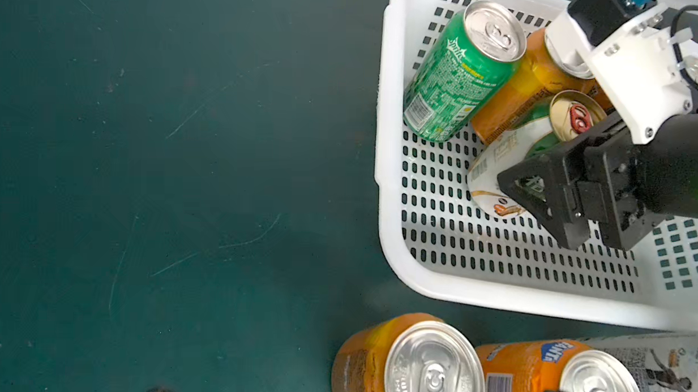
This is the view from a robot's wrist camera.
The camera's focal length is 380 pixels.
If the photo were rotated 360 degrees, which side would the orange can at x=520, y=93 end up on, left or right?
Right.
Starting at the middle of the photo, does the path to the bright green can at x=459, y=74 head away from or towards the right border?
Towards.
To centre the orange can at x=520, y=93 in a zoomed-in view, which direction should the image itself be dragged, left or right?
Left.
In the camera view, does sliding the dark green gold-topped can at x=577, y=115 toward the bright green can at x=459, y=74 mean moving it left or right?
Left.
